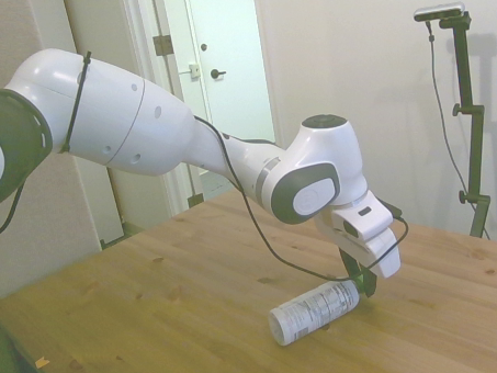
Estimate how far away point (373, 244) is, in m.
0.646
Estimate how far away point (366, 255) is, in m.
0.681
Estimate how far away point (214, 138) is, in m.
0.637
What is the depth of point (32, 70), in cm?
41.5
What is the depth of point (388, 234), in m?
0.657
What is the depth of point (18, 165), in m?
0.364
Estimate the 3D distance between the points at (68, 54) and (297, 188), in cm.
31.6
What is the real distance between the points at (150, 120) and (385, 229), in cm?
38.6
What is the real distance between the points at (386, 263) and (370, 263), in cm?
3.6
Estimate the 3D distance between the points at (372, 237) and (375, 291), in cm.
17.3
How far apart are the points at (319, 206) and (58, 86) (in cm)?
35.9
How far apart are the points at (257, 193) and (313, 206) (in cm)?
8.5
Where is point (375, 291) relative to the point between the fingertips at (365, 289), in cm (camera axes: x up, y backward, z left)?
0.5, 2.6, -1.4
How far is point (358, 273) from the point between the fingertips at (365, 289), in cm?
3.0
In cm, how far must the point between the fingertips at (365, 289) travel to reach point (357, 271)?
3.5
